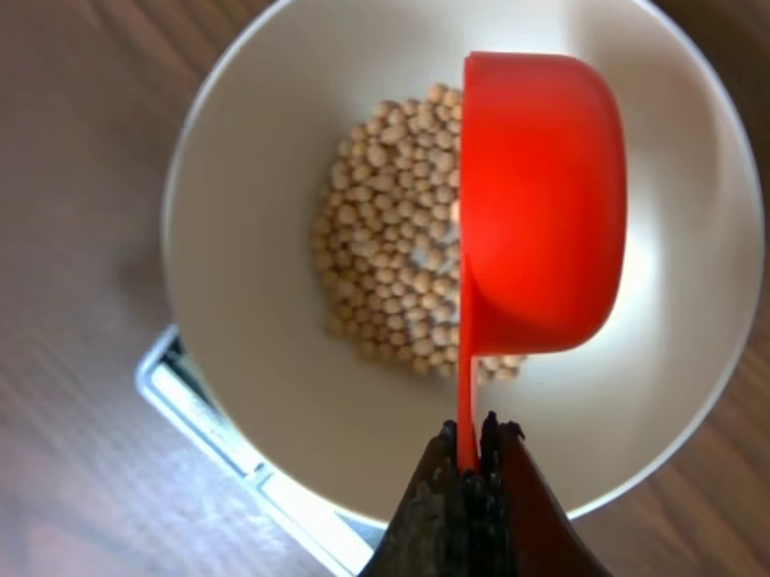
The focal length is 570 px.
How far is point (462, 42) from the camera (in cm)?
19.2
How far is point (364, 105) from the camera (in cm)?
21.0
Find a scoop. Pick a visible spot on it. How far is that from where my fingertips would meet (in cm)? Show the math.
Where the fingertips would meet: pixel (457, 479), depth: about 9.5 cm
Scoop: pixel (543, 163), depth: about 8.9 cm
Forward = object depth - fingertip depth = 8.9 - 9.5 = -0.6 cm
Right of the fingertips: about 1.3 cm
Down from the fingertips: about -5.2 cm
Total distance = sqrt(forward^2 + right^2 + down^2) = sqrt((-0.6)^2 + 1.3^2 + (-5.2)^2) = 5.4 cm
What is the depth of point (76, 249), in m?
0.274
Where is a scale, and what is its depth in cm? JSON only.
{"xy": [342, 539], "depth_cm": 25.7}
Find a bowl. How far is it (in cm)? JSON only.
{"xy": [371, 32], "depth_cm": 17.9}
